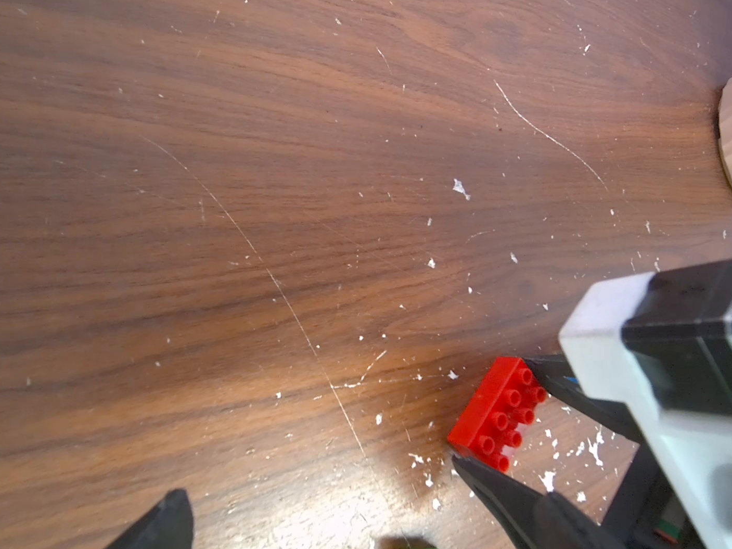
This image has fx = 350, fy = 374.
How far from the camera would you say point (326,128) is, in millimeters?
196 millimetres.
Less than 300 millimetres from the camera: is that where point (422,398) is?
Yes.
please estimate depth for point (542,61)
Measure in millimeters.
289 millimetres.
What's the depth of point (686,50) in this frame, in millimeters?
406 millimetres.
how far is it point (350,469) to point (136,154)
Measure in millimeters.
173 millimetres.
